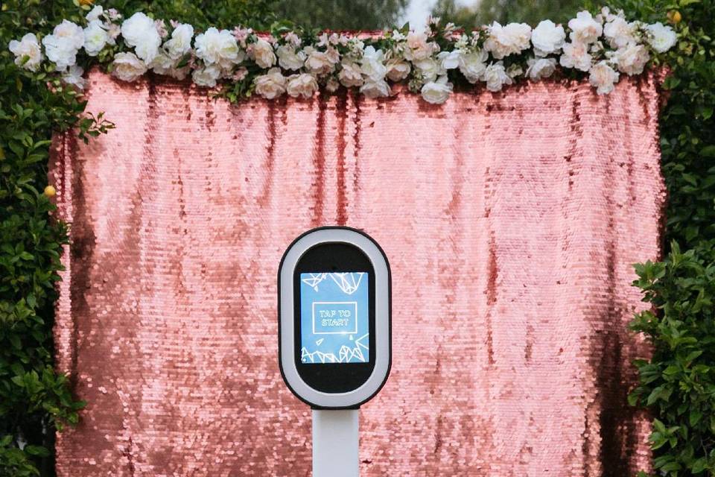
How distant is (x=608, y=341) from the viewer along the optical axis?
23.5 feet

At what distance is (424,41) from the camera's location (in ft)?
23.9

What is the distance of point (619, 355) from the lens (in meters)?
7.16

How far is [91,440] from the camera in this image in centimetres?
706

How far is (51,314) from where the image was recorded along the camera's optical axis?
23.7ft

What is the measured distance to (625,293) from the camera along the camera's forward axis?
23.6 feet

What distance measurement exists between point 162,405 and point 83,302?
50 cm

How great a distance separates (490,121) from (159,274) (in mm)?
1423

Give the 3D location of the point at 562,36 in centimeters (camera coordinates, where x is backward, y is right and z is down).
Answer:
(-724, 80, -78)

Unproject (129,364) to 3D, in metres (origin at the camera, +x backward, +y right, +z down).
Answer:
(-7.10, -0.87, 0.48)

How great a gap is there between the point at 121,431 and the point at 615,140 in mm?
2219

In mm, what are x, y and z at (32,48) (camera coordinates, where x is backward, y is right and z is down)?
(-7144, -1244, -725)

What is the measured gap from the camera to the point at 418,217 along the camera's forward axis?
7.24 m

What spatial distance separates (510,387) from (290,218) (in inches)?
42.2

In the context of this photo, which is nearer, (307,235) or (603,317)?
(307,235)

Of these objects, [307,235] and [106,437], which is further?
[106,437]

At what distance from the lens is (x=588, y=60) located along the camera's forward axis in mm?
7244

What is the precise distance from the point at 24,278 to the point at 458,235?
167cm

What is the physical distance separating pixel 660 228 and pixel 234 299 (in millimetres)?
1706

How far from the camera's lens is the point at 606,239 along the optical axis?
7202 millimetres

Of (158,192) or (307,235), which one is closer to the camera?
(307,235)
